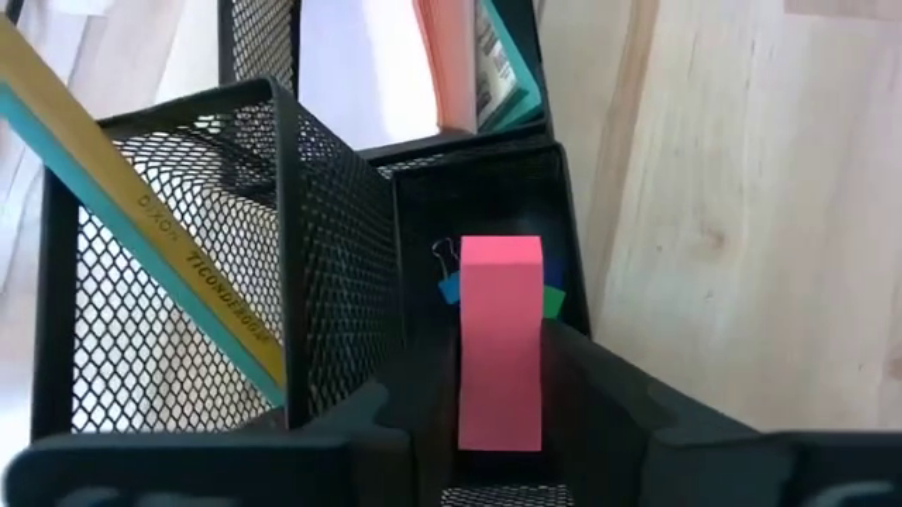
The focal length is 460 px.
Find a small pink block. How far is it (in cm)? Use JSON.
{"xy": [499, 423], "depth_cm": 9.9}
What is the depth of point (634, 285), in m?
0.165
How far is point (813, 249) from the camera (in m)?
0.155
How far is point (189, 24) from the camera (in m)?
0.223
